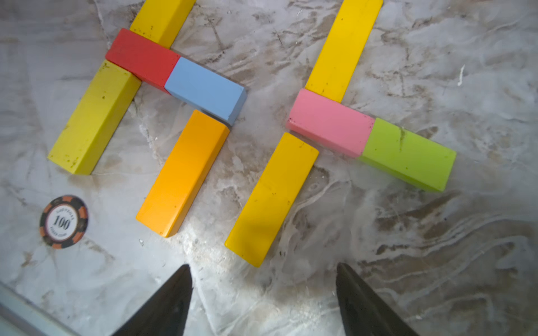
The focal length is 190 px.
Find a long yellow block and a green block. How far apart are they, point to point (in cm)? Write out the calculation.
Long yellow block: at (85, 137), depth ~ 15.1 cm
Green block: at (398, 152), depth ~ 13.5 cm
Difference across the image ~ 24.1 cm
Depth difference = 15.1 - 13.5 = 1.6 cm
Distance = sqrt(difference across the image**2 + depth difference**2) = sqrt(24.1**2 + 1.6**2) = 24.2 cm
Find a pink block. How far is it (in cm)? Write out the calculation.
Location: (337, 126)
Edge pixels: (292, 107), (367, 140)
Apparent size = sqrt((367 - 292)**2 + (140 - 107)**2) = 82 px
True size ~ 5.9 cm
Depth = focal length * true size / apparent size = 190 * 5.9 / 82 = 13.7 cm
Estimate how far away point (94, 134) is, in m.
0.151
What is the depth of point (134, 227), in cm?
15.5
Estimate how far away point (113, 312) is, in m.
0.148
